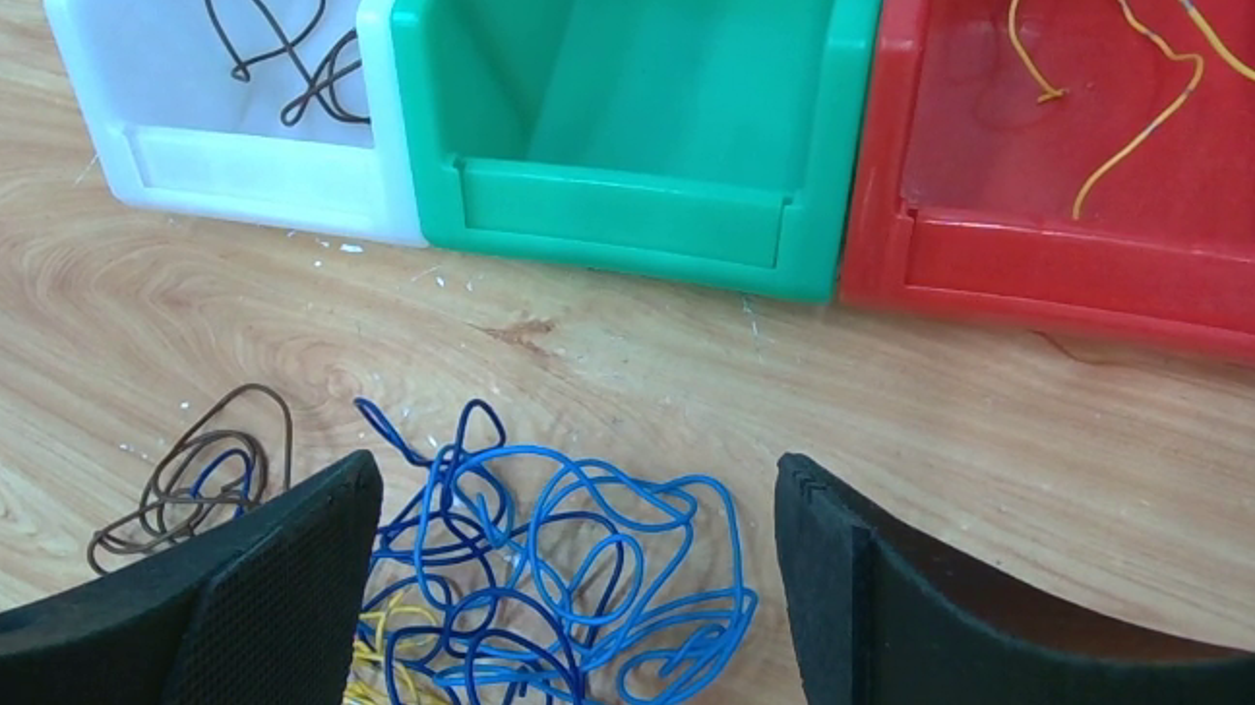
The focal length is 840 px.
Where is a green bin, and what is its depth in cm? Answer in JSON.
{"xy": [634, 43], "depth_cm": 28.9}
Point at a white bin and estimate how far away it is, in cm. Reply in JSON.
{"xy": [200, 153], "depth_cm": 26.4}
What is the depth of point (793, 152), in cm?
26.2
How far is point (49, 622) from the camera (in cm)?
7.4
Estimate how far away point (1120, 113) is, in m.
0.242
